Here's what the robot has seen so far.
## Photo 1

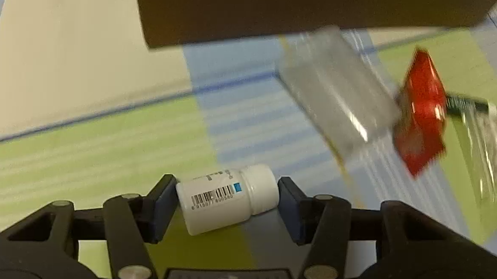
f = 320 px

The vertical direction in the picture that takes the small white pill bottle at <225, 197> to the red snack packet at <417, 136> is up.
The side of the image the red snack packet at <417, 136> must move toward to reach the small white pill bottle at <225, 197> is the left.
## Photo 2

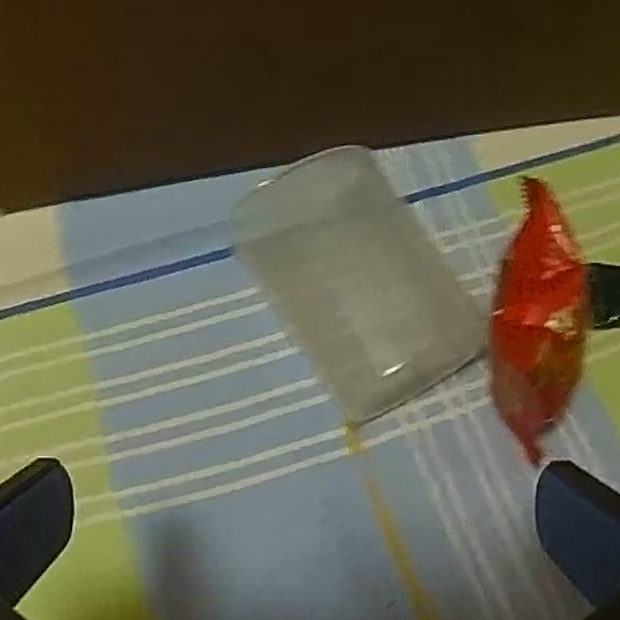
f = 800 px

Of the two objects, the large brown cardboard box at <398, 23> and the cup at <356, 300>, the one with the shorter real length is the cup.
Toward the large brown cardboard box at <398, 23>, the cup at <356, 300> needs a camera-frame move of 11 millimetres right, 78 millimetres up and 27 millimetres back.
